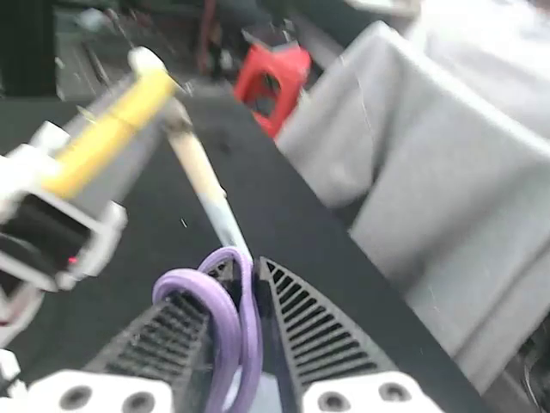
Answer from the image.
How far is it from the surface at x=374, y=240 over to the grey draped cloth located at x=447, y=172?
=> 16.8 cm
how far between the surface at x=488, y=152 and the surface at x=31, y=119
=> 66.2 cm
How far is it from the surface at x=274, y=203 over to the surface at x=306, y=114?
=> 20.3 cm
